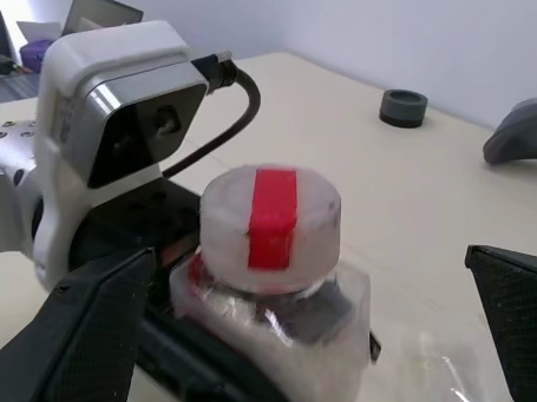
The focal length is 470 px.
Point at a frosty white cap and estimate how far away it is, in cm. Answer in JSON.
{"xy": [268, 217], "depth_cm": 11.1}
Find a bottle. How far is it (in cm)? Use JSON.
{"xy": [266, 283], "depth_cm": 11.7}
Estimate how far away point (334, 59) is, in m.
0.814
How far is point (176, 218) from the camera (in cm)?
17.0
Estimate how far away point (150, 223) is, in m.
0.166
